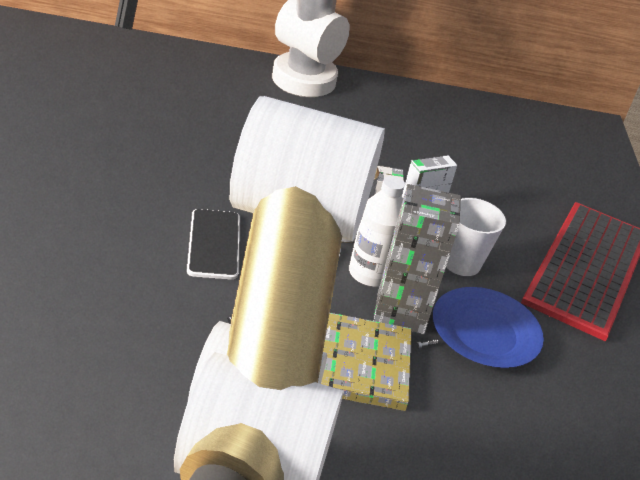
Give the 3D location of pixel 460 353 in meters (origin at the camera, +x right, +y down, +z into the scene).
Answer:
(0.188, 0.152, 1.188)

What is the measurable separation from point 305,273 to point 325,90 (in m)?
0.978

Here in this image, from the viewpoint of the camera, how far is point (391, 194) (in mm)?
1211

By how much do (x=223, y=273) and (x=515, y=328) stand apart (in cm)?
42.1

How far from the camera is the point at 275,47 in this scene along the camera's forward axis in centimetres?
178.8

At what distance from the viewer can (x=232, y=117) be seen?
1586 mm

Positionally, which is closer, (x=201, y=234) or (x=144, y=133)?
(x=201, y=234)

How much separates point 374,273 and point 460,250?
13.7cm

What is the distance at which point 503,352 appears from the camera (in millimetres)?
1221

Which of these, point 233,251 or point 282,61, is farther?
point 282,61

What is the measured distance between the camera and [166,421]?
3.434 feet

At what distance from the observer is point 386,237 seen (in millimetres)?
1234

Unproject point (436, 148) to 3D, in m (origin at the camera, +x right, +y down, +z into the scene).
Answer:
(0.211, -0.166, 1.613)

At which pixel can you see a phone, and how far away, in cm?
[214, 244], 129.6 cm

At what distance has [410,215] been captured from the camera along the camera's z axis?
111.2cm

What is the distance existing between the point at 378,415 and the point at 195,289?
31.2cm

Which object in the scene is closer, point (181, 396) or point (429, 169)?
point (181, 396)

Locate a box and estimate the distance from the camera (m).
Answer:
(417, 257), 1.150 m

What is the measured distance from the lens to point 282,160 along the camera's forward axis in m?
0.772
